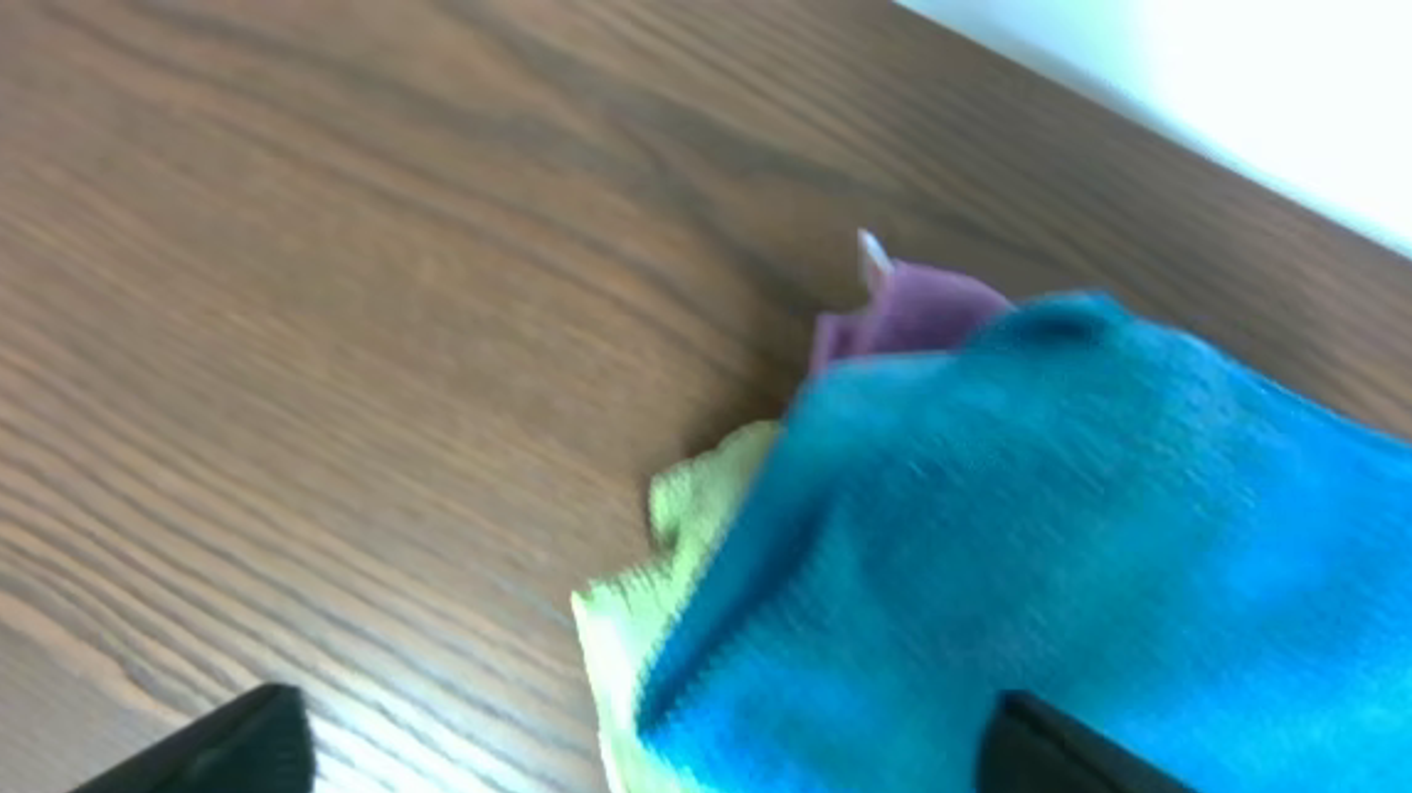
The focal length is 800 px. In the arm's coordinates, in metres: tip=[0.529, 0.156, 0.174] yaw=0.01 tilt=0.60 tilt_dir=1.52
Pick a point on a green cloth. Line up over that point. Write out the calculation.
Green cloth: at (627, 607)
Spot straight below the gripper: (615, 637)
Gap right in the picture ≈ 0.003 m
Gap up in the picture ≈ 0.008 m
Picture right, in the arm's axes = (cos(yaw), sin(yaw)) = (cos(0.01), sin(0.01)) = (1.000, 0.010)
Picture up, in the arm's axes = (-sin(yaw), cos(yaw)) = (-0.010, 1.000)
Move = gap right · picture right + gap up · picture up = 0.003 · (1.000, 0.010) + 0.008 · (-0.010, 1.000) = (0.003, 0.008) m
Goal = tip + move = (0.529, 0.156) + (0.003, 0.008) = (0.532, 0.164) m
Distance to move = √(0.003² + 0.008²) = 0.009 m
Lined up already (within 0.02 m)? 0.009 < 0.02, so yes
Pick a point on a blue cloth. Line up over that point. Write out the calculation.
Blue cloth: at (1060, 515)
Spot straight below the gripper: (615, 637)
Gap right in the picture ≈ 0.087 m
Gap up in the picture ≈ 0.029 m
Picture right, in the arm's axes = (cos(yaw), sin(yaw)) = (cos(0.01), sin(0.01)) = (1.000, 0.010)
Picture up, in the arm's axes = (-sin(yaw), cos(yaw)) = (-0.010, 1.000)
Move = gap right · picture right + gap up · picture up = 0.087 · (1.000, 0.010) + 0.029 · (-0.010, 1.000) = (0.087, 0.030) m
Goal = tip + move = (0.529, 0.156) + (0.087, 0.030) = (0.616, 0.186) m
Distance to move = √(0.087² + 0.030²) = 0.092 m
Lined up already (within 0.02 m)? 0.092 ≥ 0.02, so no
